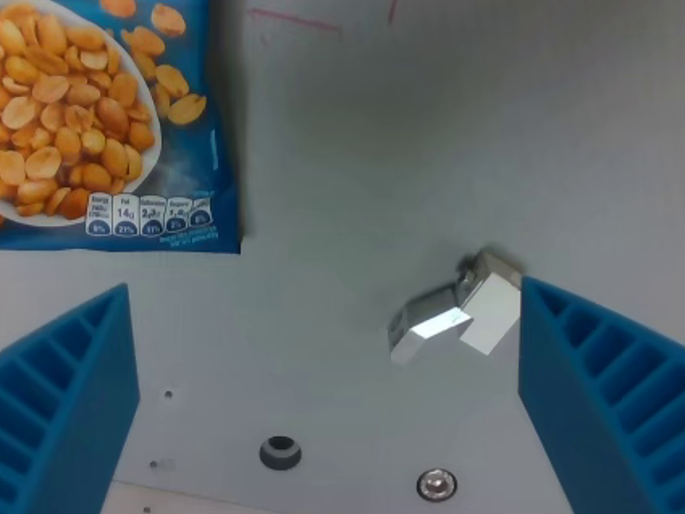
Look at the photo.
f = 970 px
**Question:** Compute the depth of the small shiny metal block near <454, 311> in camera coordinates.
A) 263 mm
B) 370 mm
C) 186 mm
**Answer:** B)

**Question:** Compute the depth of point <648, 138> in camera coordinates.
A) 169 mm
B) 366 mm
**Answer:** B)

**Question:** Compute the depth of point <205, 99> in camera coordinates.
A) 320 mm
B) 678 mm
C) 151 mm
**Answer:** A)

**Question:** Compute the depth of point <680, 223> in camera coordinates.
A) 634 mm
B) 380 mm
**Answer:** B)

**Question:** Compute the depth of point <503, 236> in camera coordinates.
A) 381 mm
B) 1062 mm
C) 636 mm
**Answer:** A)

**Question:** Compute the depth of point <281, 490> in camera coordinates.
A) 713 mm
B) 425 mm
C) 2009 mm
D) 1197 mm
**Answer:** B)

